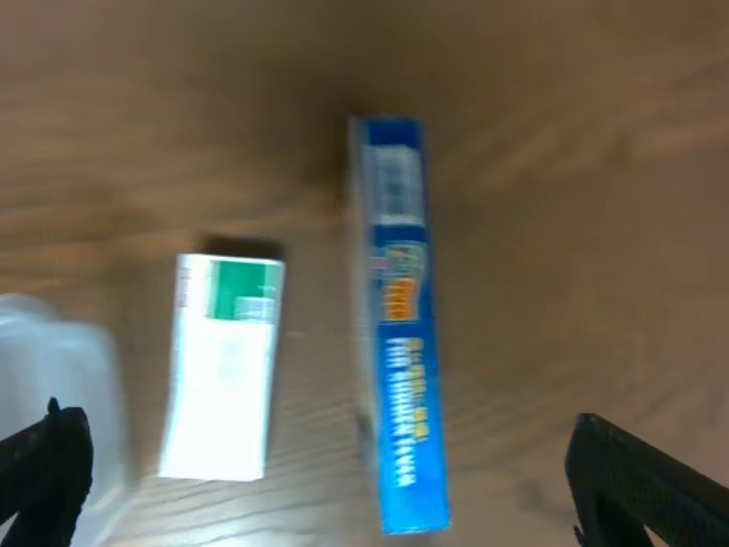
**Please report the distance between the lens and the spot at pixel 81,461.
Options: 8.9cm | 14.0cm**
8.9cm

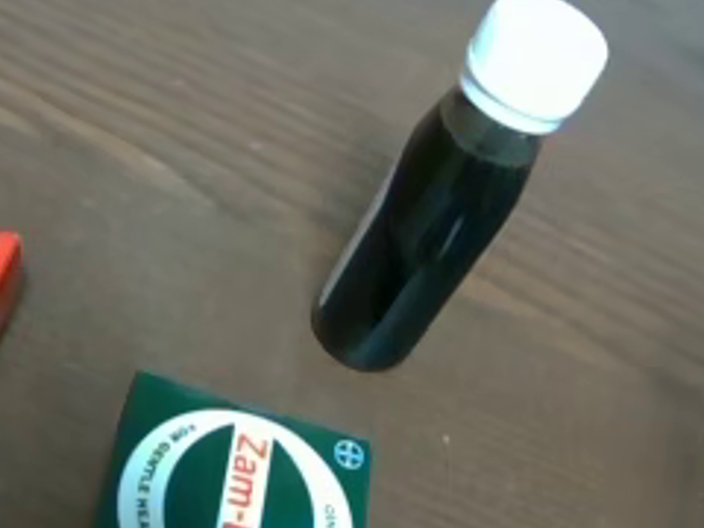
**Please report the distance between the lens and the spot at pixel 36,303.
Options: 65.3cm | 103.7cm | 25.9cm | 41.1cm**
25.9cm

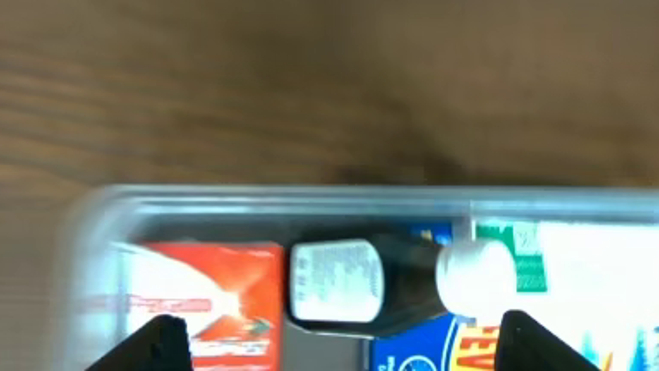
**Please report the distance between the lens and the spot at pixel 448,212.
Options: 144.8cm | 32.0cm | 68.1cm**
32.0cm

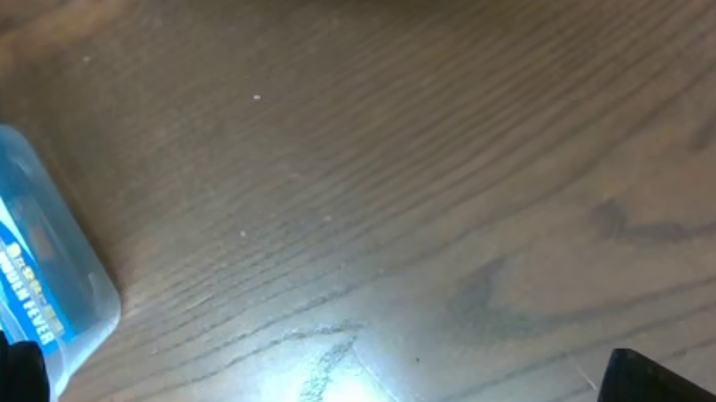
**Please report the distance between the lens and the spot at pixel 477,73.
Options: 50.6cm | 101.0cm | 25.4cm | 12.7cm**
25.4cm

